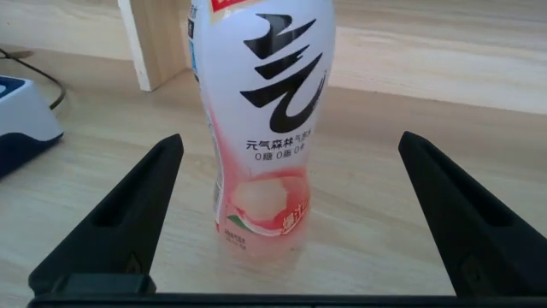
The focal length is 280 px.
Prompt: At what distance from the camera does the surface at (97, 63) appear? Use a full sentence.
Response: From the lens, the surface at (97, 63) is about 505 millimeters away.

Prompt: Is the scanner located at (20, 120) located more distant from the camera compared to the surface at (389, 43)? Yes or no?
Response: No

Prompt: What's the range from the camera to the surface at (346, 110)? Use a full sentence.
Response: Looking through the camera, the surface at (346, 110) is about 370 millimeters away.

Prompt: If I'm looking through this camera, how far away is the surface at (67, 166)? Use a full sentence.
Response: The range from the camera to the surface at (67, 166) is 279 millimeters.

Prompt: whats closer to the camera the surface at (172, 163) or the surface at (459, 79)
Use a full sentence.
Response: Of the surface at (172, 163) and the surface at (459, 79), the one in front from the camera's view is the surface at (172, 163).

Prompt: Say the depth of the surface at (492, 147). Use a full sentence.
Response: The surface at (492, 147) lies at roughly 319 millimeters from the camera.

Prompt: For the log: distance between the surface at (346, 110) and the scanner located at (20, 120)? Reply in plain English.
Response: Straight-line distance, the surface at (346, 110) to the scanner located at (20, 120): 356 millimeters.

